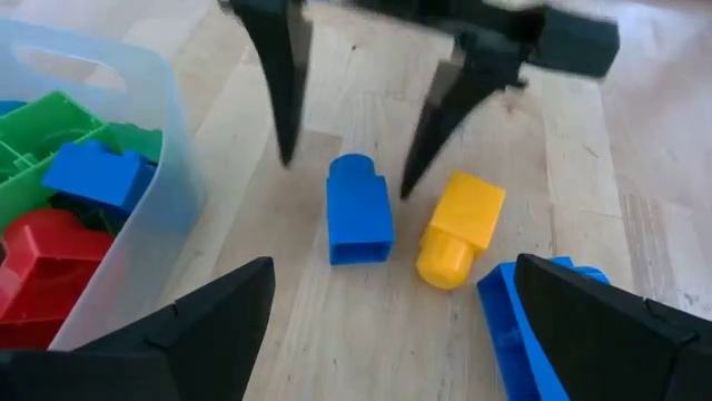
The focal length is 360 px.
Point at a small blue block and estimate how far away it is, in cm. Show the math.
Pixel: (359, 209)
Opposite edges: (356, 154), (363, 264)
Size in the image = √((363 − 356)² + (264 − 154)²) = 110 px
Actual size ≈ 6.2 cm
Depth = focal length × actual size ÷ size in the image = 360 × 6.2 ÷ 110 = 20.3 cm
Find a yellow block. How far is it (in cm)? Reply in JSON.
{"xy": [458, 226], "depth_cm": 18.8}
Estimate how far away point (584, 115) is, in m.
0.271
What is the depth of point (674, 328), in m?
0.062
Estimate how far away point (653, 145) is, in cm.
26.1
